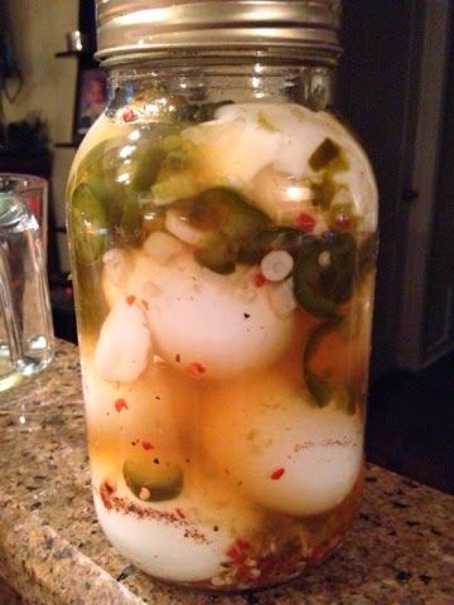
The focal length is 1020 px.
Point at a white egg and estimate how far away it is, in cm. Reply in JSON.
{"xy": [281, 154], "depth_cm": 32.7}
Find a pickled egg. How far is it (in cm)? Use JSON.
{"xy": [204, 315], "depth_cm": 32.9}
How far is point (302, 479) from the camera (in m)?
0.352
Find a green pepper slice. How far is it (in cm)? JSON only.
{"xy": [325, 381], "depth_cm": 34.8}
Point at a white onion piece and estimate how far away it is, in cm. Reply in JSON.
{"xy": [122, 344], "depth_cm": 34.4}
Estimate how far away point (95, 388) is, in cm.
36.2
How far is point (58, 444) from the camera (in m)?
0.481
